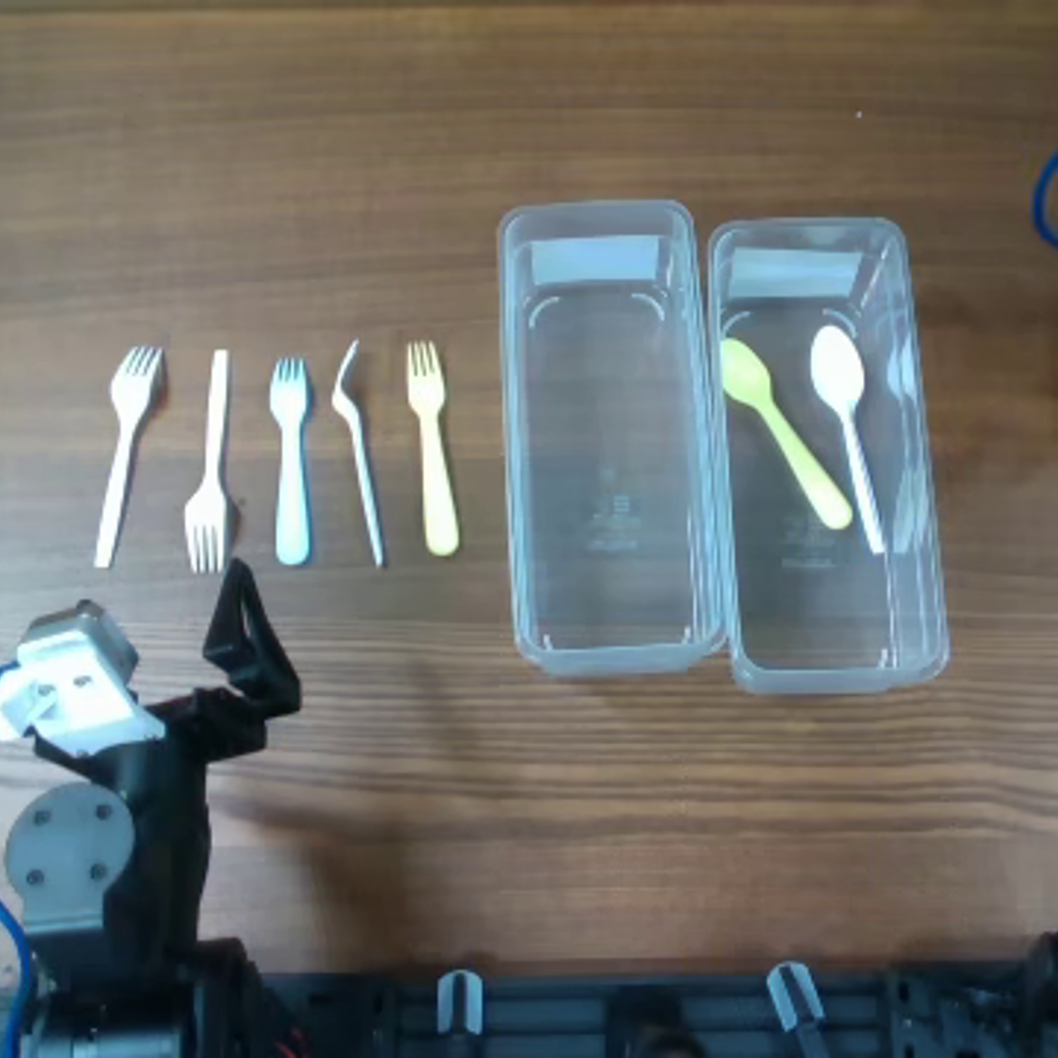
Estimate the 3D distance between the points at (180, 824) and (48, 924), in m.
0.108
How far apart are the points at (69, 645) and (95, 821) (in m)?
0.180
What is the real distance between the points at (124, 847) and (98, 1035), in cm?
9.7
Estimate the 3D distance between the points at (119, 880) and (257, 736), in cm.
14.2
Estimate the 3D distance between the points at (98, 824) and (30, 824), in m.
0.030
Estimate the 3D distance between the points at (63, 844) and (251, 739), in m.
0.140
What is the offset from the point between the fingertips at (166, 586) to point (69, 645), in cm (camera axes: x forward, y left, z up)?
-2.1, 4.7, -3.1
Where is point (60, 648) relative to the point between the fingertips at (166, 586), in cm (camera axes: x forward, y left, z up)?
-2.5, 5.0, -3.3
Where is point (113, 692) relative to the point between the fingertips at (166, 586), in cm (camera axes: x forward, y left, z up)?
-6.7, 0.6, -5.2
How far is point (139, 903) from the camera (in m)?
0.605
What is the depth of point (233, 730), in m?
0.698
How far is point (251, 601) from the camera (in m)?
0.742
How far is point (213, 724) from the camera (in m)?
0.690
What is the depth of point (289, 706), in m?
0.728
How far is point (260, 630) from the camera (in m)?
0.738
